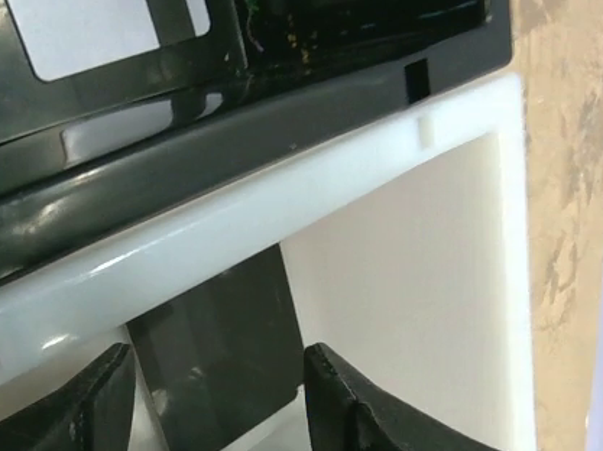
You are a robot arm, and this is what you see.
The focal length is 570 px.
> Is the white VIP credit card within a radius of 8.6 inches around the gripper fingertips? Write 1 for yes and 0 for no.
1
